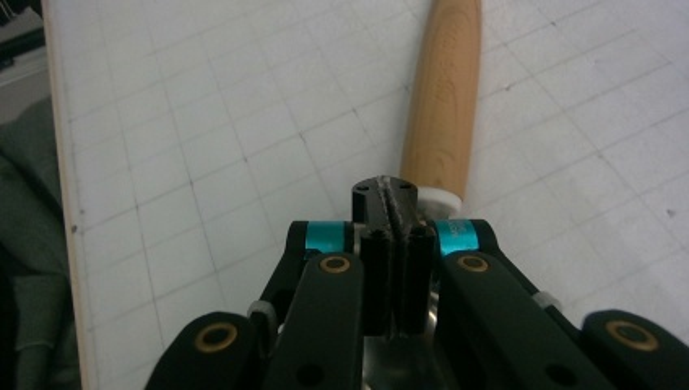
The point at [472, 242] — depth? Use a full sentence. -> The point at [472, 242] appears at a camera distance of 7.5 centimetres.
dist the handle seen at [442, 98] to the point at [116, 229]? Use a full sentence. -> Taking depth into account, the handle seen at [442, 98] and the point at [116, 229] are 13.3 centimetres apart.
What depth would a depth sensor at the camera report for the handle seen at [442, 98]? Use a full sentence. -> In camera coordinates, the handle seen at [442, 98] has a depth of 12.1 centimetres.
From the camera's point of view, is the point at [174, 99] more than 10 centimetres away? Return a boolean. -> true
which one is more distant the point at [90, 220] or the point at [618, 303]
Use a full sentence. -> As for the point at [90, 220] and the point at [618, 303], the farther away is the point at [90, 220].
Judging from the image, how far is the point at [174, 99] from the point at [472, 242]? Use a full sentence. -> Going straight from the point at [174, 99] to the point at [472, 242] covers 14.4 centimetres.
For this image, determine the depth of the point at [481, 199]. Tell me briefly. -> The point at [481, 199] sits 12.4 centimetres from the camera.
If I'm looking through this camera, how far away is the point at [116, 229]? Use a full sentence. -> By my estimate, the point at [116, 229] is 13.8 centimetres from the camera.
